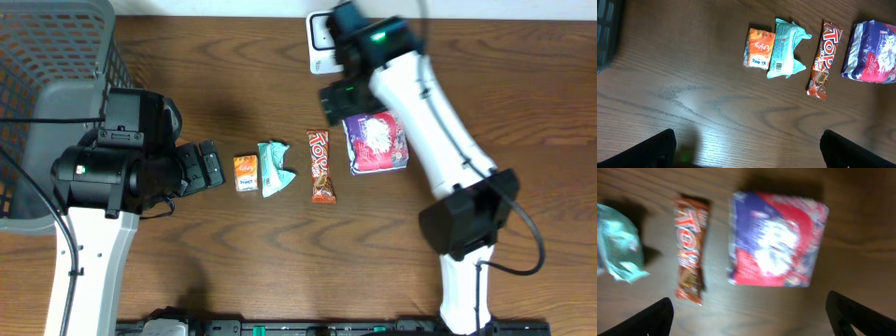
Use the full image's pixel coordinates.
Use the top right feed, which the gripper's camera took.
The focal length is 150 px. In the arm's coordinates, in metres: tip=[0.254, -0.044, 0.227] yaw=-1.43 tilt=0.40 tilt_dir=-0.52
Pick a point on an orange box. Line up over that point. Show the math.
Orange box: at (759, 49)
Where the gripper would land: (719, 84)
Gap right in the picture ≈ 0.077 m
Gap up in the picture ≈ 0.073 m
Picture right, in the arm's axes = (cos(yaw), sin(yaw)) = (cos(-1.43), sin(-1.43)) = (0.140, -0.990)
Picture up, in the arm's axes = (-sin(yaw), cos(yaw)) = (0.990, 0.140)
Move = gap right × picture right + gap up × picture up = 0.077 × (0.140, -0.990) + 0.073 × (0.990, 0.140) = (0.083, -0.066) m
New position = tip + move = (0.254, -0.044) + (0.083, -0.066) = (0.337, -0.110) m
Length of the move = √(0.083² + (-0.066)²) = 0.106 m
Lined up to begin with (within 0.02 m)? 0.106 ≥ 0.02, so no
